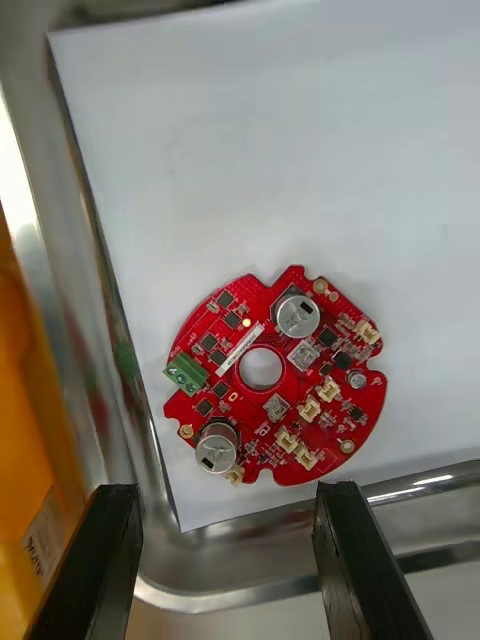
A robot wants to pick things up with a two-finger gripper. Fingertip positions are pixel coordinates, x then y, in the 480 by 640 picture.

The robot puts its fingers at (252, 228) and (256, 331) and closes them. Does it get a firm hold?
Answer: No

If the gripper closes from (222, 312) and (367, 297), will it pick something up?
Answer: Yes

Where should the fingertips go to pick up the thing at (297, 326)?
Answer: [[250, 315], [339, 315]]

